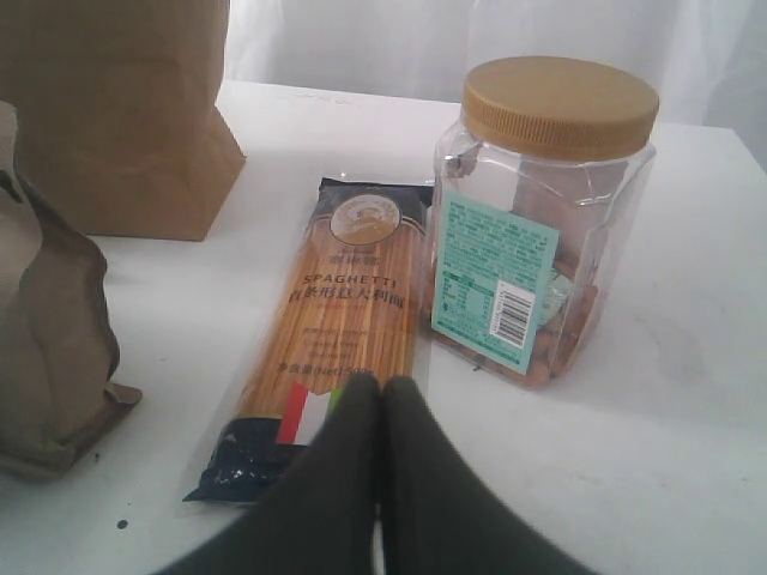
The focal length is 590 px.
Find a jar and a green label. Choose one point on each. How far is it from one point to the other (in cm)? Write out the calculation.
Jar: pixel (544, 161), depth ≈ 27.1 cm
Green label: pixel (494, 252), depth ≈ 30.9 cm
Offset in the image plane ≈ 4.4 cm
Depth offset = 30.9 − 27.1 = 3.8 cm
Distance = √(offset in the image plane² + depth offset²) = √(4.4² + 3.8²) = 5.8 cm
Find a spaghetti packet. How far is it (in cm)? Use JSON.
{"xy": [344, 322], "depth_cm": 34.5}
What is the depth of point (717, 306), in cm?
41.4
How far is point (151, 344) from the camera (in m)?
0.366
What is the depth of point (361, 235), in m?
0.418
